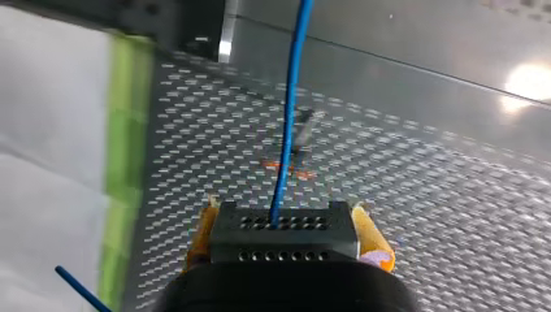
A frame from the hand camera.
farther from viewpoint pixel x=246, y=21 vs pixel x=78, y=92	Pixel x=78, y=92
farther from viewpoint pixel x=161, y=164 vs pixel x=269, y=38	Pixel x=161, y=164
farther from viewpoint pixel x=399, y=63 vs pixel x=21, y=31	Pixel x=21, y=31
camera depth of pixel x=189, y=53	43 centimetres
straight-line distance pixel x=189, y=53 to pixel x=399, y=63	22 centimetres
